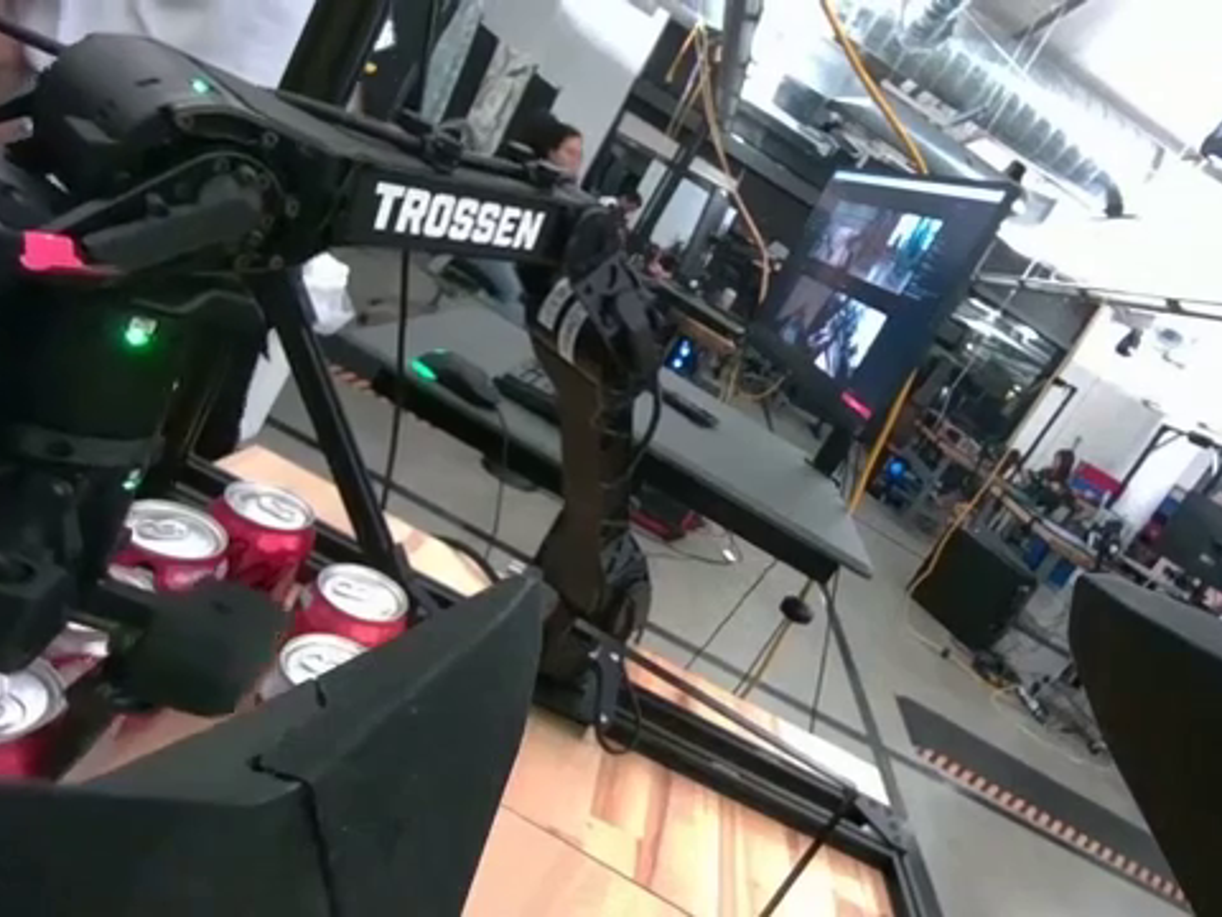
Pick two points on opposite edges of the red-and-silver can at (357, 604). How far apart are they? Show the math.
Actual size: about 5.8 cm
Opposite edges: (304, 595), (406, 613)
Size in pixels = sqrt((406 - 304)^2 + (613 - 595)^2) = 104 px
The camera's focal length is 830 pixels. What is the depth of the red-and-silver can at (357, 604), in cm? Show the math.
Distance = focal length * actual size / size in pixels = 830 * 5.8 / 104 = 46.3 cm
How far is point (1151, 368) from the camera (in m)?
5.114
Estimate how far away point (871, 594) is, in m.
4.673
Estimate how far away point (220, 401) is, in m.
0.675
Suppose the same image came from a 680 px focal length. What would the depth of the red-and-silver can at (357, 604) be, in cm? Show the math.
Distance = focal length * actual size / size in pixels = 680 * 5.8 / 104 = 37.9 cm
